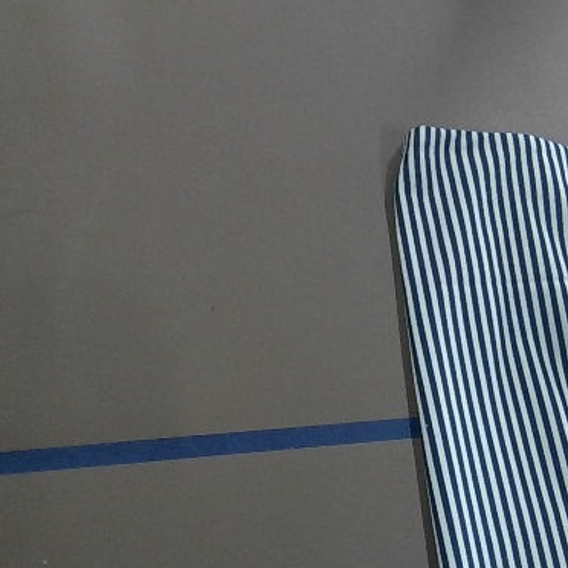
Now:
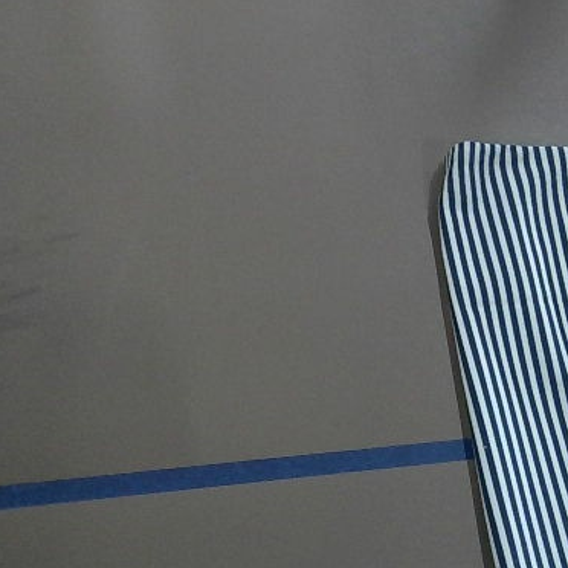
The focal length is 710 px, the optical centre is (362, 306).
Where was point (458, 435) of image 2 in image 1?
[405, 415]
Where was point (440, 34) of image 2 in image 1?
[401, 21]
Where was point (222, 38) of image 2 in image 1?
[183, 20]
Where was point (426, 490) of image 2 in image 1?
[372, 467]
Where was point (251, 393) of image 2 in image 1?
[201, 369]
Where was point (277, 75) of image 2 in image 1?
[237, 57]
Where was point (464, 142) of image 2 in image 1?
[420, 127]
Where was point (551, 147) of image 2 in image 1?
[506, 133]
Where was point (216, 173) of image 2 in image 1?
[173, 152]
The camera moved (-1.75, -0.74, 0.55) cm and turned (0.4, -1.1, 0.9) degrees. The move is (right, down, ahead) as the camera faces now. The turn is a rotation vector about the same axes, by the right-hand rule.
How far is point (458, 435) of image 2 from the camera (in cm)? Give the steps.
Match in image 1: (405, 415)
Lens distortion: small
Corrected for the turn = (405, 415) rotated by (-0.4, 1.1, -0.9) degrees = (421, 419)
Disparity in x = 421 - 458 = -37 px
Pixels from centre = 421 - 362 = 59 px
Depth = (focal length · move right - pixels from centre · move ahead) / disparity = (710 · (-1.75) - 59 · 0.55) / (-37) = (-1242.5 - 32.45) / (-37) = -1274.95 / (-37) = 34.5 cm
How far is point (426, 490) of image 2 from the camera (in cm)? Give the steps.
Match in image 1: (372, 467)
Lens distortion: small
Corrected for the turn = (372, 467) rotated by (-0.4, 1.1, -0.9) degrees = (388, 472)
Disparity in x = 388 - 426 = -38 px
Pixels from centre = 388 - 362 = 26 px
Depth = (focal length · move right - pixels from centre · move ahead) / disparity = (710 · (-1.75) - 26 · 0.55) / (-38) = (-1242.5 - 14.3) / (-38) = -1256.8 / (-38) = 33.1 cm
